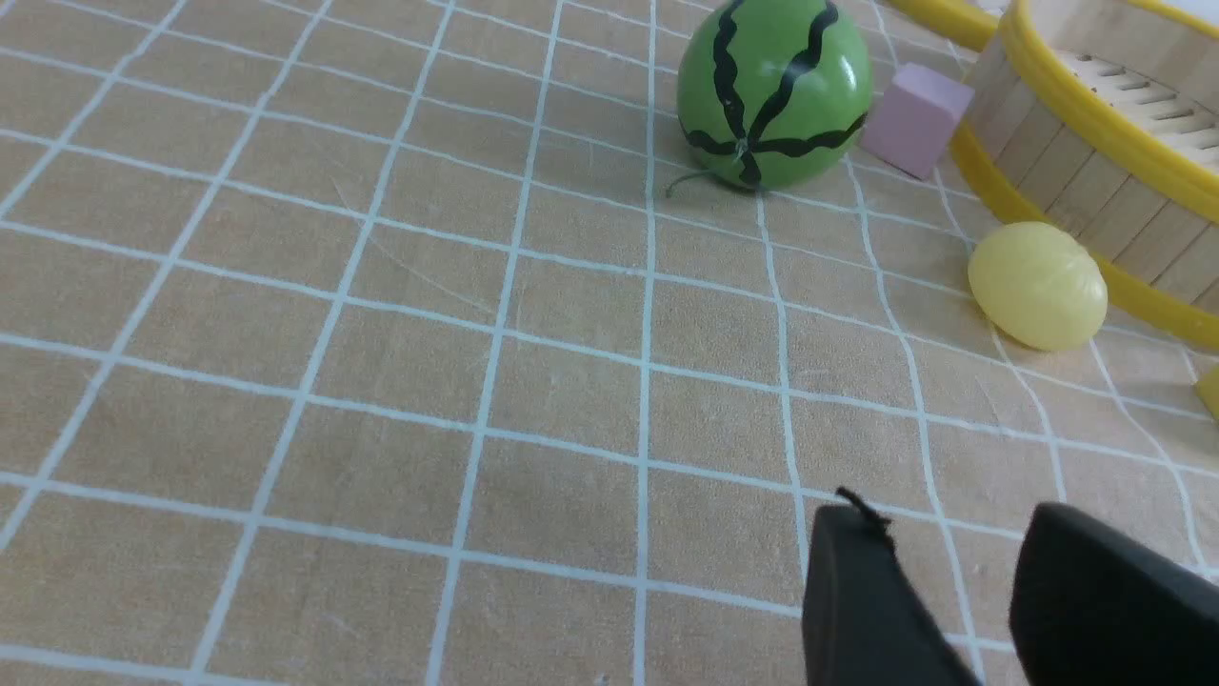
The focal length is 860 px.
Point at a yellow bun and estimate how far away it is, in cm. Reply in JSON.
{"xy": [1038, 287], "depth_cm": 32.6}
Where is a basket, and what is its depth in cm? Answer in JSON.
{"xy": [1095, 125], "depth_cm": 36.0}
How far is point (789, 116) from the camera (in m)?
0.313
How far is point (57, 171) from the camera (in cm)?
26.2
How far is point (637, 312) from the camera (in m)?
0.290
